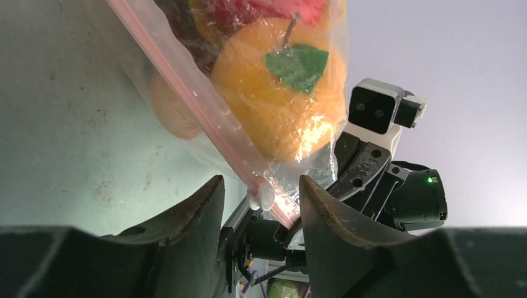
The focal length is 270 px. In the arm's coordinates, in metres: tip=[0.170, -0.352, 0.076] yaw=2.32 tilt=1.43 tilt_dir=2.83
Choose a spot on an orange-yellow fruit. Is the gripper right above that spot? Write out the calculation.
Orange-yellow fruit: pixel (291, 119)
Spot straight below the gripper: (138, 171)
Error right in the picture ≈ -0.001 m
Error up in the picture ≈ 0.036 m
Picture right, in the arm's axes = (cos(yaw), sin(yaw)) = (cos(2.32), sin(2.32)) = (-0.681, 0.732)
Picture up, in the arm's axes = (-sin(yaw), cos(yaw)) = (-0.732, -0.681)
Move = error right × picture right + error up × picture up = -0.001 × (-0.681, 0.732) + 0.036 × (-0.732, -0.681) = (-0.026, -0.025) m
Target = tip + move = (0.170, -0.352) + (-0.026, -0.025) = (0.144, -0.377) m
Length of the move = √((-0.026)² + (-0.025)²) = 0.036 m
Lined up (within 0.02 m)? 0.036 ≥ 0.02, so no
